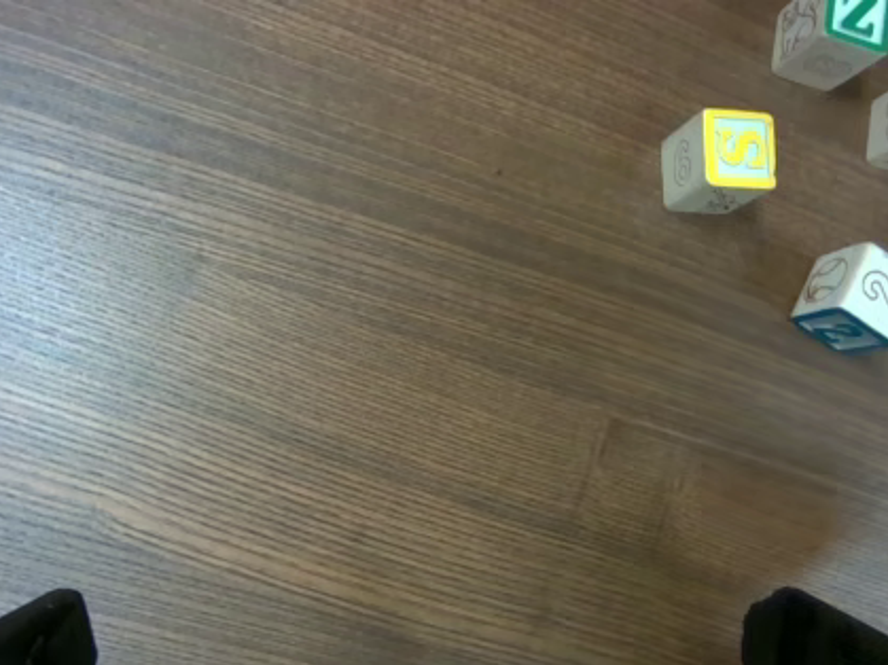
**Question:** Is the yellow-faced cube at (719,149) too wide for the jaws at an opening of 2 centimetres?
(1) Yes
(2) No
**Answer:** 1

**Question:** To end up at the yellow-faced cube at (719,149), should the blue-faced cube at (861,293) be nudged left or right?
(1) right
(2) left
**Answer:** 2

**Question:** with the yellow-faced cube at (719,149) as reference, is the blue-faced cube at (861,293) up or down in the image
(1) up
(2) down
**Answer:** 2

